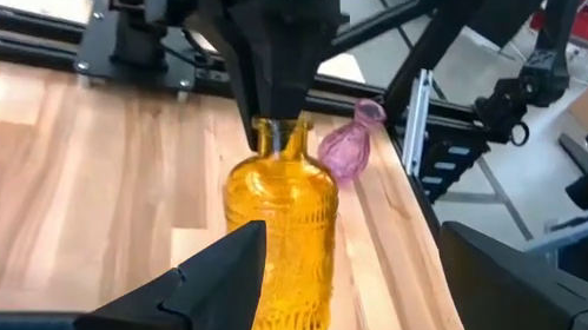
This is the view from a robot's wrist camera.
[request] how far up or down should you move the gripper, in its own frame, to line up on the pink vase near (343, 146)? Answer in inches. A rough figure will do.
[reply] 3 inches down
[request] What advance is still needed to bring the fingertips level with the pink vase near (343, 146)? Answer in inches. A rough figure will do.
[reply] 13 inches
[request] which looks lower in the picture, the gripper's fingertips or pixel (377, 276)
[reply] pixel (377, 276)
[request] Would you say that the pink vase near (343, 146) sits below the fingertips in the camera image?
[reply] no
